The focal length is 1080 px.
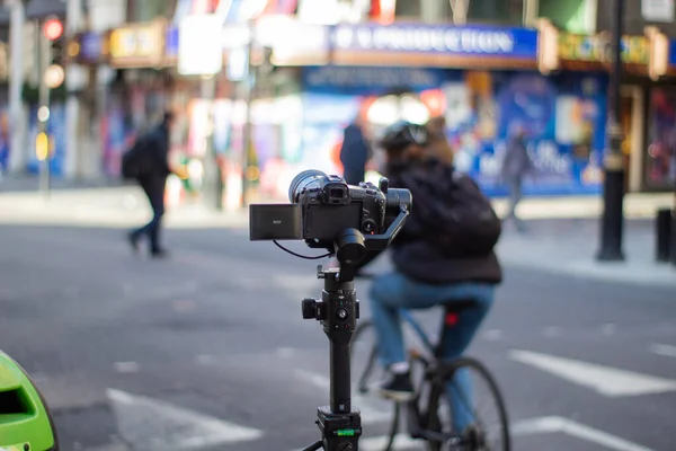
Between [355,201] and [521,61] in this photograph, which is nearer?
[355,201]

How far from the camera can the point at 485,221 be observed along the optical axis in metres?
4.78

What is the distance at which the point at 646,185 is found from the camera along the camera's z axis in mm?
31875

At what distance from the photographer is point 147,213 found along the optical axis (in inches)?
890

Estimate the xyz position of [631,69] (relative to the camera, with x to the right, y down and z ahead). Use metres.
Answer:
(7.97, -4.24, 29.33)

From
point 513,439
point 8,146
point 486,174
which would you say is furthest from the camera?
point 8,146

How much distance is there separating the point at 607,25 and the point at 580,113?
2.53m

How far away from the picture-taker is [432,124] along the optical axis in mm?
5551

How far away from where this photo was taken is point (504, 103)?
29.2m

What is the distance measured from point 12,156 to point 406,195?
42554 mm

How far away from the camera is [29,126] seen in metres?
43.4

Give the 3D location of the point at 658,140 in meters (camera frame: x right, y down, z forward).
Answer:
(9.58, -2.54, 32.25)

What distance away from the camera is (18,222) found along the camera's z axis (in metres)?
19.8

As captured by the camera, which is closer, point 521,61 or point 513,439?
point 513,439

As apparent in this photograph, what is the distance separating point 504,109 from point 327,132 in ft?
16.9

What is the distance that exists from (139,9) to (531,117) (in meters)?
13.6

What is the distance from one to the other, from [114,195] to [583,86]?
13.3 m

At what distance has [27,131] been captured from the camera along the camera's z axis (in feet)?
143

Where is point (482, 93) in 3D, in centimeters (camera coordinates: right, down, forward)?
(386, -353, 2880)

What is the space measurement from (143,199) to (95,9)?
1278 centimetres

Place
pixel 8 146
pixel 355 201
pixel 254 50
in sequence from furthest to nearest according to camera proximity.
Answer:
pixel 8 146 > pixel 254 50 > pixel 355 201

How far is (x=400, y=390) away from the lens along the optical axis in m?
5.07

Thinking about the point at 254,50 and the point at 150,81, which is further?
the point at 150,81
